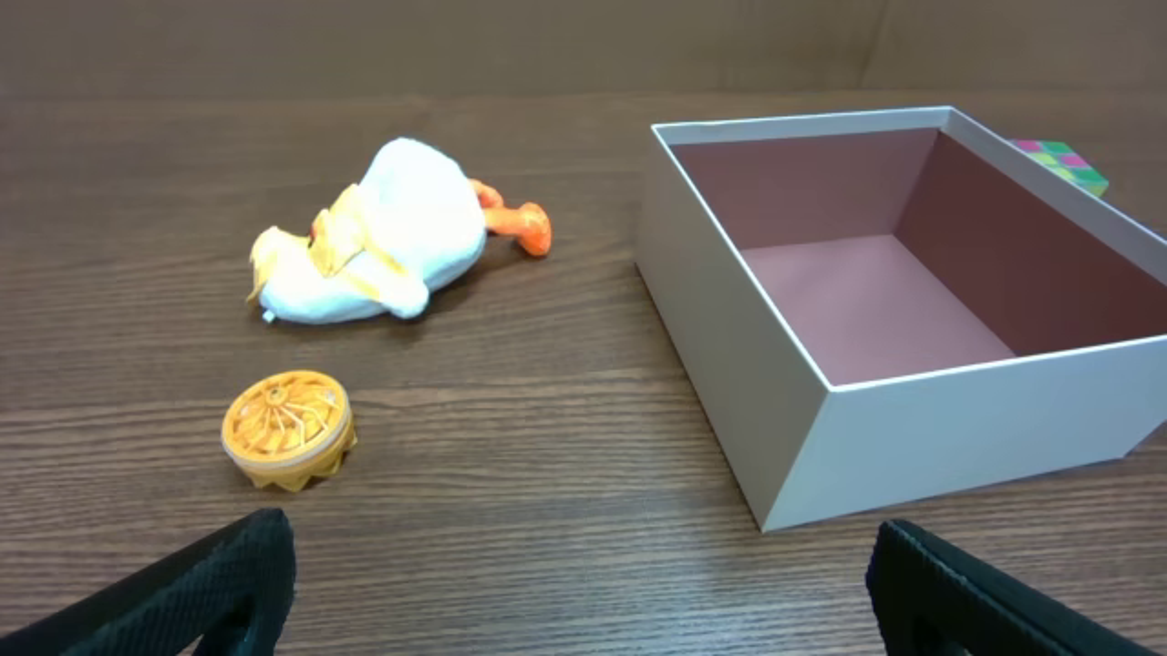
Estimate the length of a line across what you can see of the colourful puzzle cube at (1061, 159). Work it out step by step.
Real span: about 5.6 cm
Opposite edges: (1032, 140), (1105, 188)
Apparent span = sqrt((1105 - 1032)^2 + (188 - 140)^2) = 87 px
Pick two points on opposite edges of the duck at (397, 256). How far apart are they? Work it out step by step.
Real span: about 7.5 cm
Opposite edges: (361, 181), (422, 309)
Apparent span = sqrt((422 - 361)^2 + (309 - 181)^2) = 142 px
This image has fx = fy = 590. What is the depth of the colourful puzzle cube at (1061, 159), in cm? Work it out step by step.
Distance from the camera = focal length * real span / apparent span = 590 * 5.6 / 87 = 38.0 cm
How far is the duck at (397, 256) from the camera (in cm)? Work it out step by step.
Distance from the camera = focal length * real span / apparent span = 590 * 7.5 / 142 = 31.2 cm
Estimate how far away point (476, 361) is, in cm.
31.3
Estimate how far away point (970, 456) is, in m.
0.242
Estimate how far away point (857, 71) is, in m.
0.598
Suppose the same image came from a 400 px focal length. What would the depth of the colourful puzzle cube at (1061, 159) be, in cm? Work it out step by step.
Distance from the camera = focal length * real span / apparent span = 400 * 5.6 / 87 = 25.7 cm
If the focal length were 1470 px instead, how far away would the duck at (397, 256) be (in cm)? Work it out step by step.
Distance from the camera = focal length * real span / apparent span = 1470 * 7.5 / 142 = 77.6 cm
